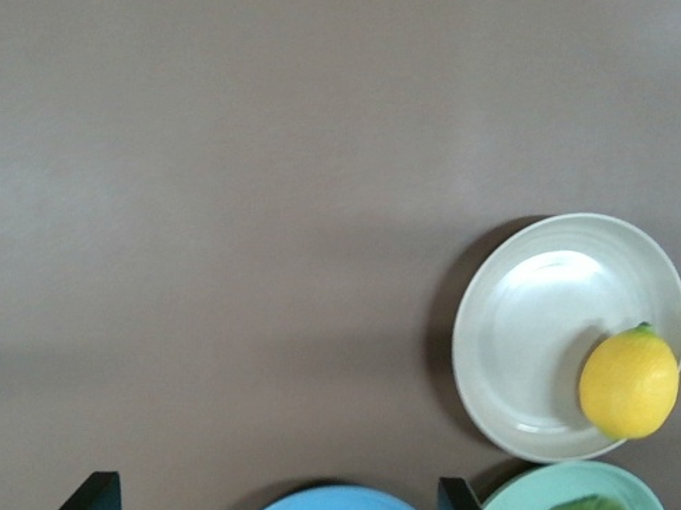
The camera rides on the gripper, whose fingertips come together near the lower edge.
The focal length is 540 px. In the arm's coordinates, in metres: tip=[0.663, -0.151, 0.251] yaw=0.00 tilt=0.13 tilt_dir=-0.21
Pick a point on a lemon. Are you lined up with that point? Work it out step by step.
Lemon: at (628, 390)
Where the gripper would land: (257, 345)
Gap right in the image ≈ 0.268 m
Gap up in the image ≈ -0.034 m
Image right, in the arm's axes = (cos(yaw), sin(yaw)) = (cos(0.00), sin(0.00)) = (1.000, 0.000)
Image up, in the arm's axes = (-sin(yaw), cos(yaw)) = (0.000, 1.000)
Move = gap right · image right + gap up · image up = 0.268 · (1.000, 0.000) + (-0.034) · (0.000, 1.000) = (0.268, -0.034) m
Goal = tip + move = (0.663, -0.151) + (0.268, -0.034) = (0.931, -0.185) m
Length of the move = √(0.268² + (-0.034)²) = 0.270 m
Lined up (within 0.02 m)? 0.270 ≥ 0.02, so no
